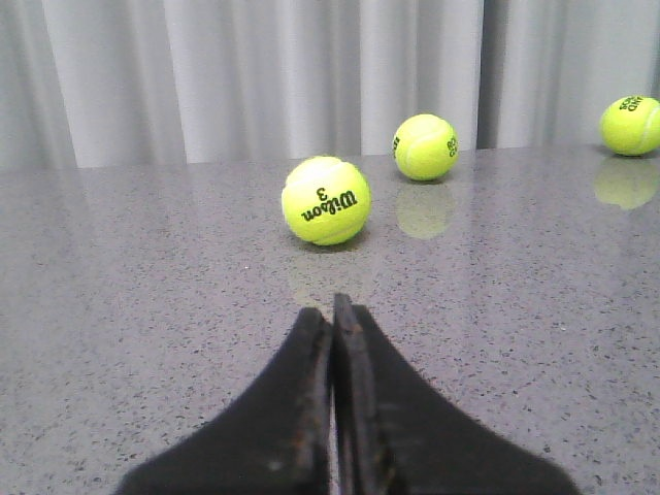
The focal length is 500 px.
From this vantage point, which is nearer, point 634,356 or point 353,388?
point 353,388

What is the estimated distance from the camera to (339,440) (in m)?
0.11

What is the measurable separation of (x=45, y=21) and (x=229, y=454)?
26.47 inches

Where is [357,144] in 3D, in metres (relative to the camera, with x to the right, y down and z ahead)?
(0.035, -0.106, 0.675)

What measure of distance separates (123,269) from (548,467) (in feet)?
1.19

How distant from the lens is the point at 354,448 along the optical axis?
8.5 centimetres

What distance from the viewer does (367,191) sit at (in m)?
0.38

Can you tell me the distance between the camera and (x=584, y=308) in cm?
29.3

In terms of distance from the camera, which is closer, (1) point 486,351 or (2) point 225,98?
(1) point 486,351

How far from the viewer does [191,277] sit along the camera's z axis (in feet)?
1.17

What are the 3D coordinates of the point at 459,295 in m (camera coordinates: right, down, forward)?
(0.080, 0.044, 0.315)

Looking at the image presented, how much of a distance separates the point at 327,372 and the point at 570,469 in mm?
144

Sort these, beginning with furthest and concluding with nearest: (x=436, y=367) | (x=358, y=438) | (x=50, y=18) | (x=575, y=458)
(x=50, y=18)
(x=436, y=367)
(x=575, y=458)
(x=358, y=438)

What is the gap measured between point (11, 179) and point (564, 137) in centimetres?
72.4

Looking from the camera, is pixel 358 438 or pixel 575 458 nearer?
pixel 358 438

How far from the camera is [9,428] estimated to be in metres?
0.23

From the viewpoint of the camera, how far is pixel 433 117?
525 millimetres

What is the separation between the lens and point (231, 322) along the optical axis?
0.30 metres

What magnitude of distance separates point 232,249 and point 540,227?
9.72 inches

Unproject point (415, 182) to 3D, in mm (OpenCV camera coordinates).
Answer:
(91, -46, 543)

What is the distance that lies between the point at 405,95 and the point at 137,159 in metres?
0.36

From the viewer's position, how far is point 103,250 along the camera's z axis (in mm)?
415

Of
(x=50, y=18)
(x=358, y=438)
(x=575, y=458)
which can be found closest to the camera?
(x=358, y=438)
